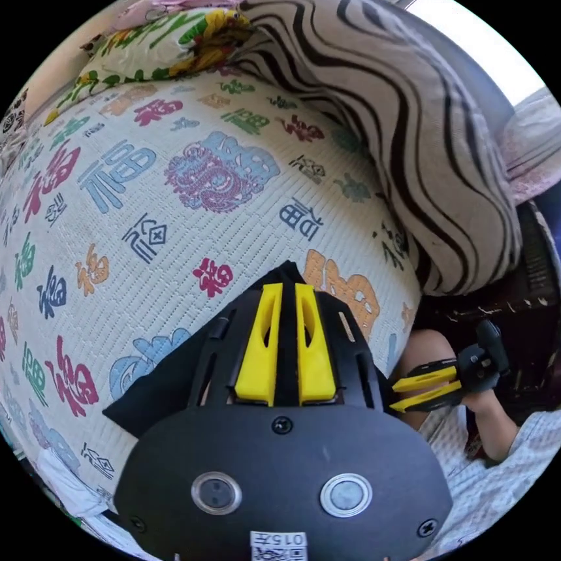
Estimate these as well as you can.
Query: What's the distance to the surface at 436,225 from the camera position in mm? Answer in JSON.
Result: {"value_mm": 243}
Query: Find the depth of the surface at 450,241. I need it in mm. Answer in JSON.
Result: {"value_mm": 235}
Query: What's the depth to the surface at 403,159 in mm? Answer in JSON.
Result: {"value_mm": 219}
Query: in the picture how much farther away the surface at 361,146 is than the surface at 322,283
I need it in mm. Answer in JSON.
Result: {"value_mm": 123}
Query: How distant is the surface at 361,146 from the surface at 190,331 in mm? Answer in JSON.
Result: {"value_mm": 495}
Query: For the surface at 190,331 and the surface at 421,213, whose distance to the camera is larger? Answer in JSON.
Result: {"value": "surface at 421,213"}
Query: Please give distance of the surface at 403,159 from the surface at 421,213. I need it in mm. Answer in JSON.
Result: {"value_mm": 105}
